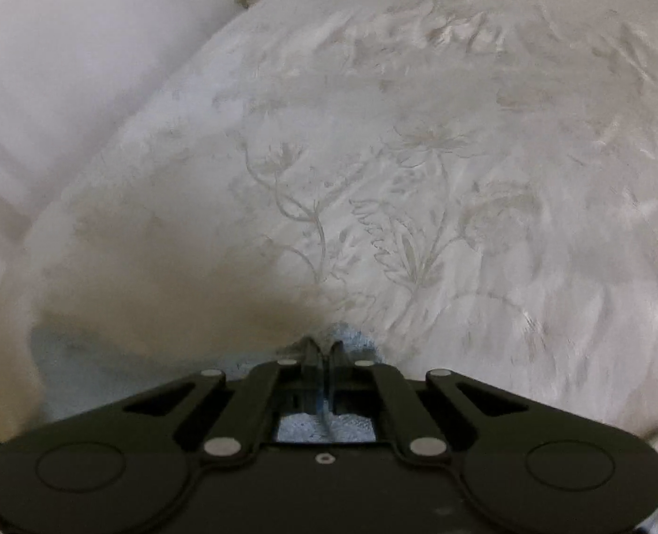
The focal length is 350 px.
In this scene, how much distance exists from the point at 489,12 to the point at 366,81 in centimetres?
22.4

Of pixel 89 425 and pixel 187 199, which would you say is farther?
pixel 187 199

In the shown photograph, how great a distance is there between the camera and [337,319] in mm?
204

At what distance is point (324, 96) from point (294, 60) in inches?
5.00

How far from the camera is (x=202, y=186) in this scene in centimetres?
31.4

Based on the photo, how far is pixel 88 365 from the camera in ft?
0.785

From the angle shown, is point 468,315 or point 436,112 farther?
point 436,112

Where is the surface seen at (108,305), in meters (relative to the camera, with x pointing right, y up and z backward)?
(-0.200, -0.035, -0.271)

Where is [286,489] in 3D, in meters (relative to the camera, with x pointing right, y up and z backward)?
(-0.007, -0.035, -0.047)

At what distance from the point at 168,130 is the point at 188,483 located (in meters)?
0.458

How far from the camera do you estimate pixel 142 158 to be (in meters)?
0.389

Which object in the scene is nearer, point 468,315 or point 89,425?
point 89,425

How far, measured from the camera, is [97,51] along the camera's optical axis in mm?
862

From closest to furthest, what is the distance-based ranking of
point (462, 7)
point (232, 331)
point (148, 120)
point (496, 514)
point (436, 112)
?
point (496, 514)
point (232, 331)
point (436, 112)
point (462, 7)
point (148, 120)

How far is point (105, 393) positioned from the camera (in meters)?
0.219

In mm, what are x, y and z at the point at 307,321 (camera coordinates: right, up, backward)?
(-13, -33, -209)

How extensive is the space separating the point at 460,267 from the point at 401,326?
0.049 meters

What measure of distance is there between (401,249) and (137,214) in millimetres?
278

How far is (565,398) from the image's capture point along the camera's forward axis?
138 millimetres

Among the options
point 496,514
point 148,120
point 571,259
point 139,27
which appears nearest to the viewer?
point 496,514

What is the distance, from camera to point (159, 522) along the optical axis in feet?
0.118

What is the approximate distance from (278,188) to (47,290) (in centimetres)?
31.0

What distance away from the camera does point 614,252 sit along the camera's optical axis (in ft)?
0.522
